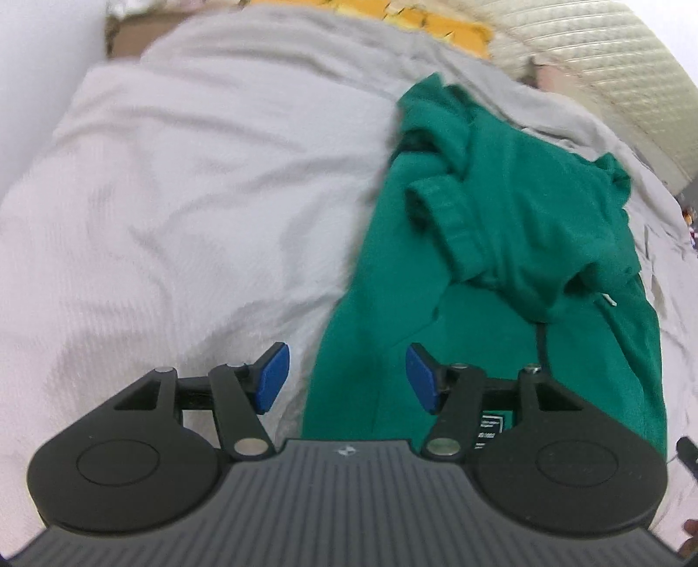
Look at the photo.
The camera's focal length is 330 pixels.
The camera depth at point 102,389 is 178 mm.
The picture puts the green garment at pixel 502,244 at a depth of 309 mm.
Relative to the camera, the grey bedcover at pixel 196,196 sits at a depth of 269 mm.
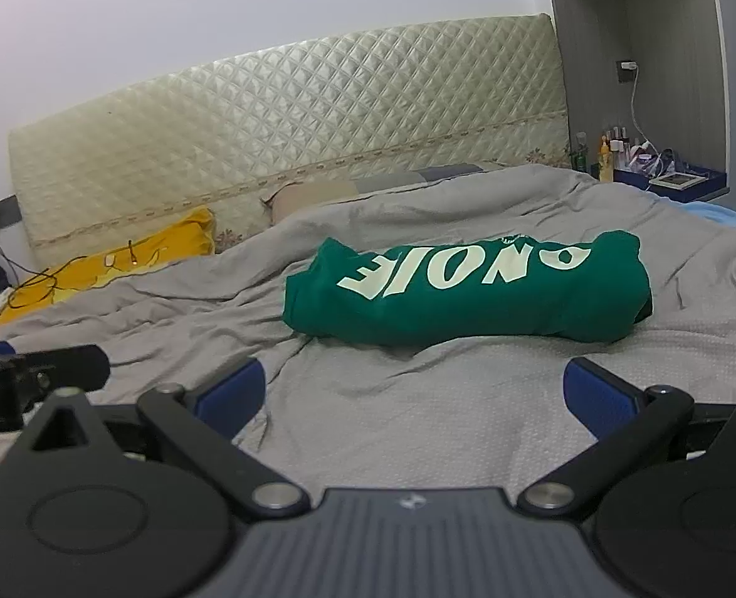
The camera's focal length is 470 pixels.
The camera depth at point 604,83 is 1380 mm.
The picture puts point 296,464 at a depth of 504 mm.
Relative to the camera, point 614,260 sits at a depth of 506 mm.
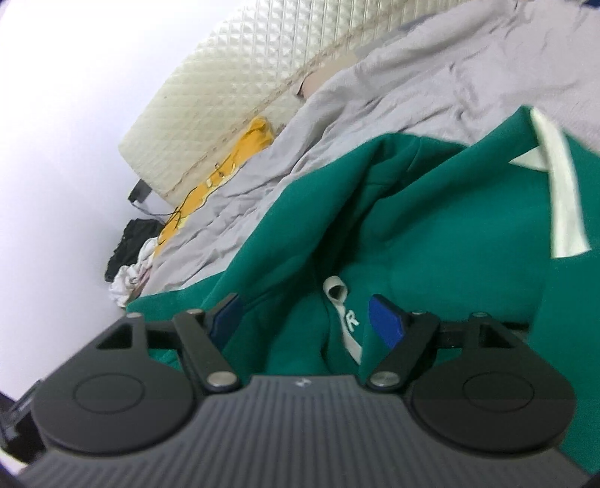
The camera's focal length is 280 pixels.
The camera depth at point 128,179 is 1182 mm.
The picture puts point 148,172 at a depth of 1096 mm.
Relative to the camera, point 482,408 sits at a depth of 39 mm.
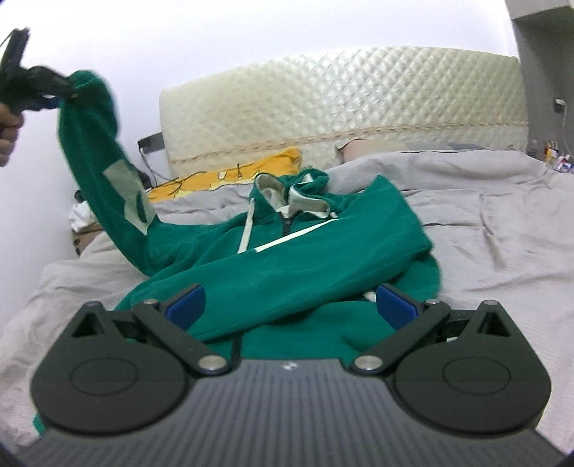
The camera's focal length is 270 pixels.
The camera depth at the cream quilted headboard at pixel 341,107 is 979 mm.
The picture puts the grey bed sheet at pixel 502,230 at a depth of 412 mm.
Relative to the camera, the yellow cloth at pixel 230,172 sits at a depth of 979 mm.
